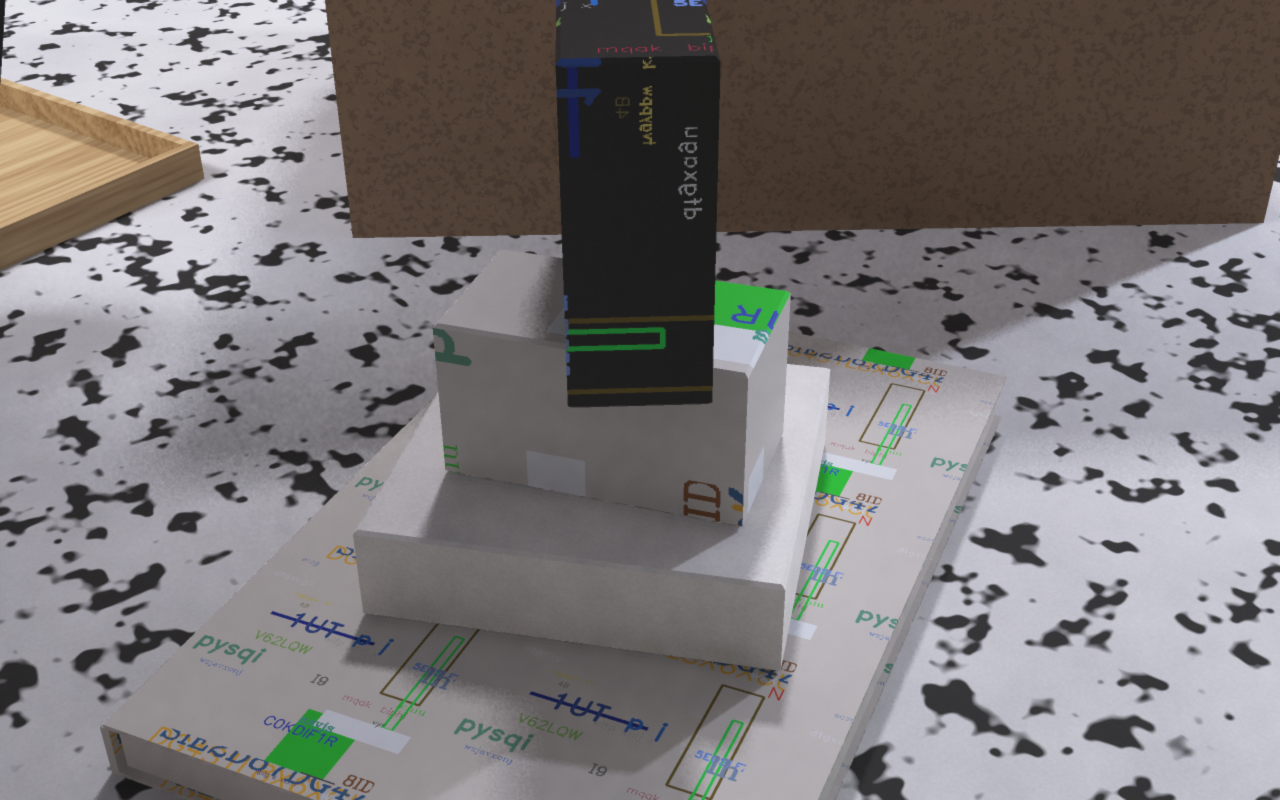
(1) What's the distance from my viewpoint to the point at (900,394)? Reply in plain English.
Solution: Roughly 39.7 centimetres from the viewpoint.
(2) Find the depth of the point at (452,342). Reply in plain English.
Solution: About 31.0 centimetres from the camera.
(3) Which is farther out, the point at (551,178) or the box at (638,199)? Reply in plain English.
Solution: The point at (551,178) is the more distant one.
